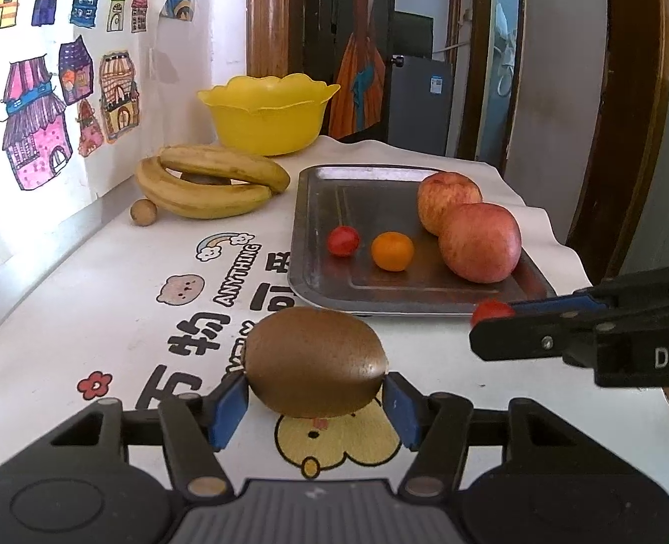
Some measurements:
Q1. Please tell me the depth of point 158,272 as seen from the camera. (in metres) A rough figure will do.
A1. 0.27 metres

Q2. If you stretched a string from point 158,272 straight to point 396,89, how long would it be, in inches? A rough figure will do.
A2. 69 inches

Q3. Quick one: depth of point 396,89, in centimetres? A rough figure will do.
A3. 169 centimetres

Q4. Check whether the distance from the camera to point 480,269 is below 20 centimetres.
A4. no

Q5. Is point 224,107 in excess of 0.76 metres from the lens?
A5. no

